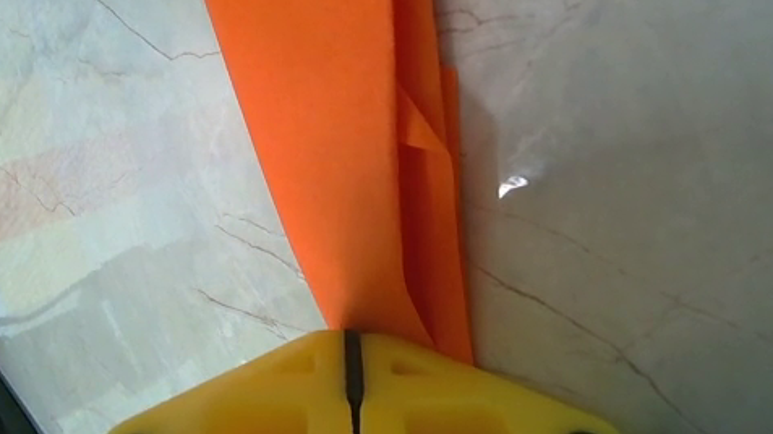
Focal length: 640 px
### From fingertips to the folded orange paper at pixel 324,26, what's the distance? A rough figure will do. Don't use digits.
Five centimetres

